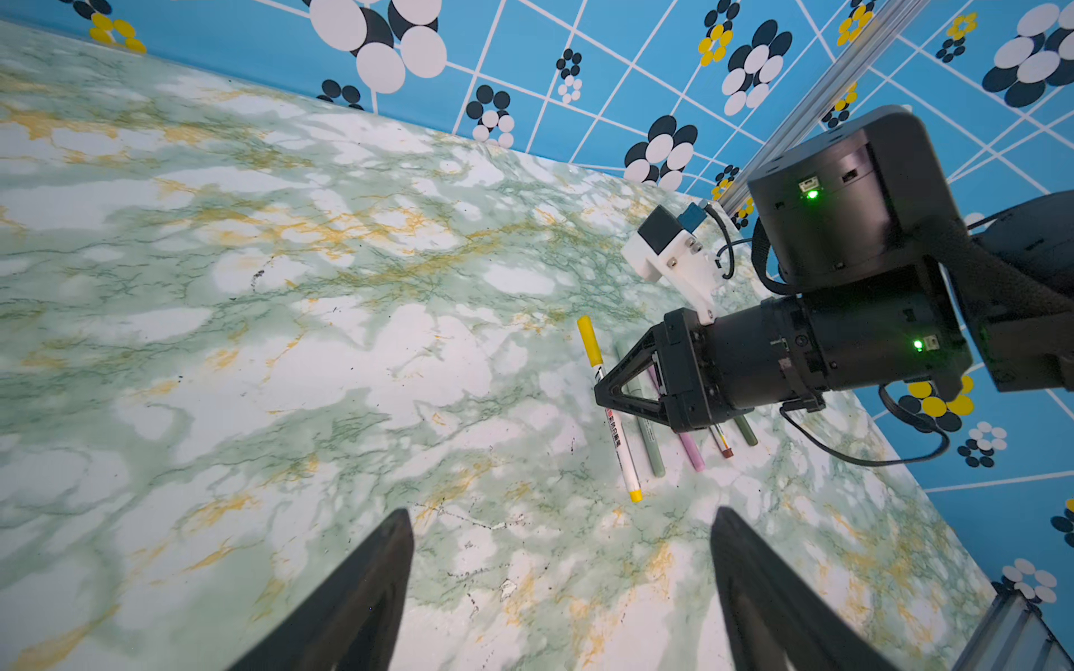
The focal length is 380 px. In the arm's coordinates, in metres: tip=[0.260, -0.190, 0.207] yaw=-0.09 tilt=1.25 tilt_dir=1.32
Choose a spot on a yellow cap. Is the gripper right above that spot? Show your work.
Yellow cap: at (583, 322)
Where the gripper would land: (411, 617)
Offset right in the image ≈ 0.096 m
Offset up in the image ≈ 0.212 m
Image right, in the arm's axes = (cos(yaw), sin(yaw)) = (cos(-0.09), sin(-0.09)) = (0.996, -0.090)
Image up, in the arm's axes = (-sin(yaw), cos(yaw)) = (0.090, 0.996)
Move = offset right · image right + offset up · image up = 0.096 · (0.996, -0.090) + 0.212 · (0.090, 0.996) = (0.115, 0.203) m
Target = tip + move = (0.260, -0.190) + (0.115, 0.203) = (0.375, 0.013) m
Length of the move = √(0.115² + 0.203²) = 0.233 m
Lined up (within 0.02 m)? 0.233 ≥ 0.02, so no
